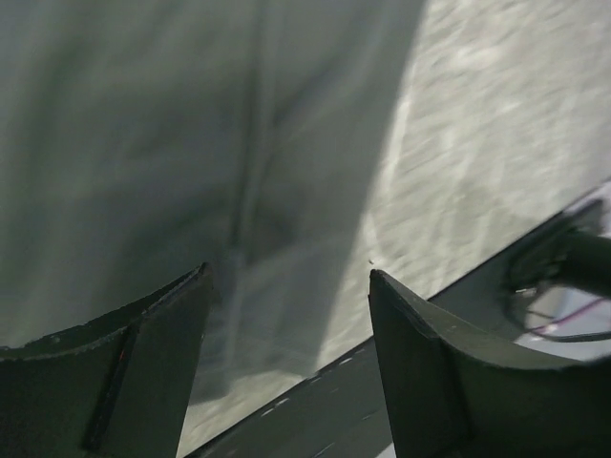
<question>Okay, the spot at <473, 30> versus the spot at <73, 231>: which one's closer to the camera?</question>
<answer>The spot at <73, 231>.</answer>
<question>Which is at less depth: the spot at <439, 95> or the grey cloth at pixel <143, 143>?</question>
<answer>The grey cloth at pixel <143, 143>.</answer>
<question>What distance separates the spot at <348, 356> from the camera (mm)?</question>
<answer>263 mm.</answer>
